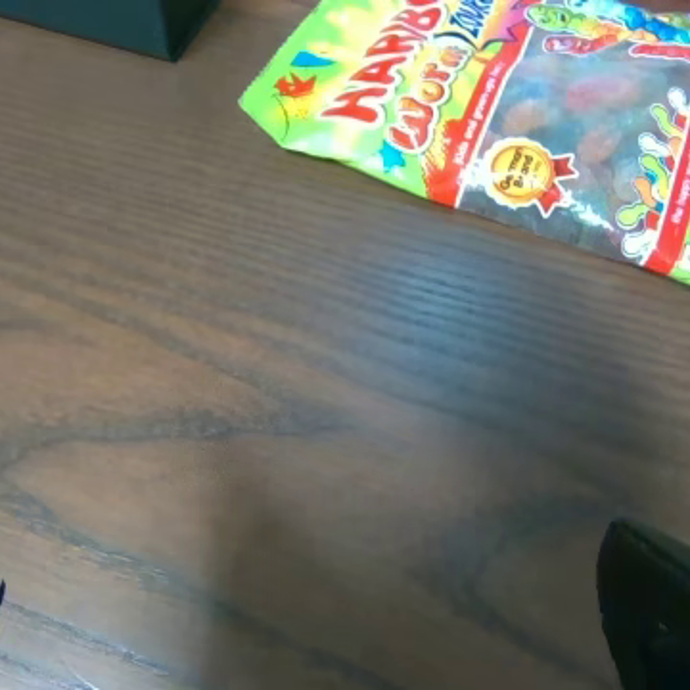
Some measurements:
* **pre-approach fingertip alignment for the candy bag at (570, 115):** 102 millimetres to the right and 53 millimetres up
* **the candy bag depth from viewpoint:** 224 millimetres
